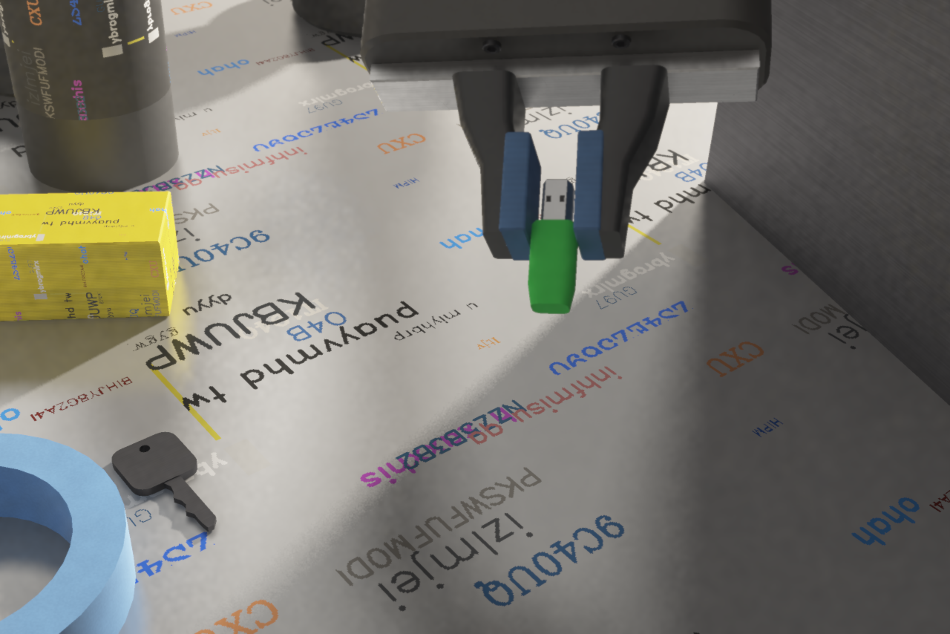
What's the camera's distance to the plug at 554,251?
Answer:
31 centimetres from the camera.
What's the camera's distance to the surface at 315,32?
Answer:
78 centimetres from the camera.
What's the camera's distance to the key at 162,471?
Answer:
43 centimetres from the camera.
